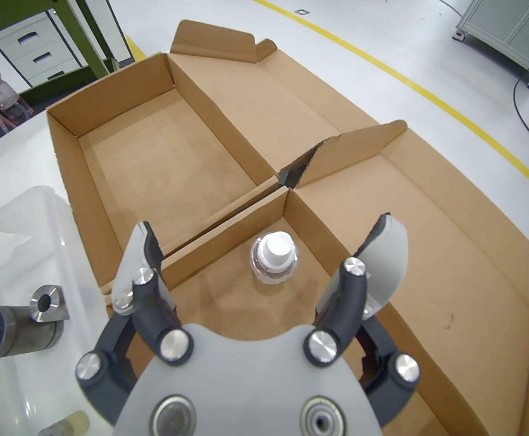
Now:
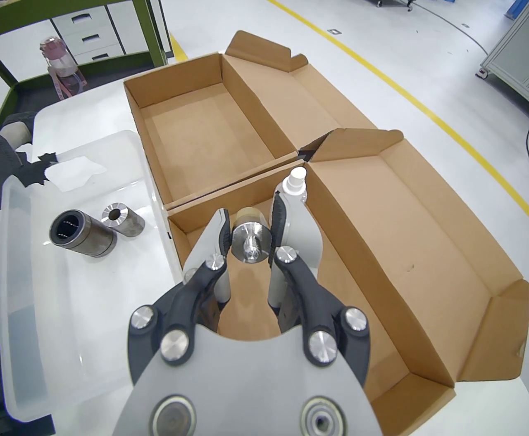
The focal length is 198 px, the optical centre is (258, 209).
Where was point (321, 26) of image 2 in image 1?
[287, 8]
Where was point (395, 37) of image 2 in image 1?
[366, 10]
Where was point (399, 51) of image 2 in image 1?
[372, 24]
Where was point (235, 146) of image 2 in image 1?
[199, 170]
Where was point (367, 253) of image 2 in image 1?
[393, 313]
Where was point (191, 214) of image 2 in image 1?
hidden
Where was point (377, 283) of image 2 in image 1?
[410, 348]
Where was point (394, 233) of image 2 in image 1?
[422, 271]
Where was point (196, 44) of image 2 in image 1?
[156, 46]
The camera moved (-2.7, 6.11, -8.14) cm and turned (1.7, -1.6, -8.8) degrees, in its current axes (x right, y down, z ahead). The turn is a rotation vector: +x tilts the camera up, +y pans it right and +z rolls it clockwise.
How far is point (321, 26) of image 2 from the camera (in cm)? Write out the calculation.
In image 1: (287, 8)
Lens distortion: too large to triangulate
Depth by eye ≈ 186.8 cm
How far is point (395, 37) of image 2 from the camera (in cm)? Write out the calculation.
In image 1: (366, 10)
Lens distortion: too large to triangulate
Depth by eye ≈ 187.7 cm
